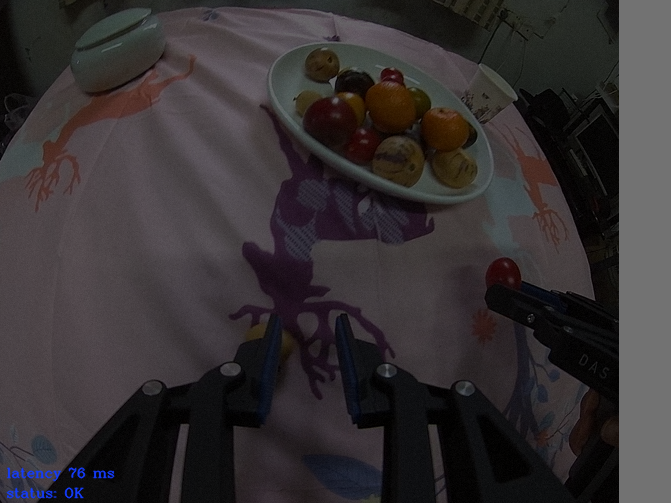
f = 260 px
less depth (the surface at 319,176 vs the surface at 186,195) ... the surface at 186,195
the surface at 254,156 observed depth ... 0.201 m
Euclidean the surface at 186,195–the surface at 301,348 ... 0.137 m
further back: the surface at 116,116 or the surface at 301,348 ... the surface at 116,116
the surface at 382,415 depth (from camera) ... 0.066 m
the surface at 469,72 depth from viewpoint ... 0.375 m
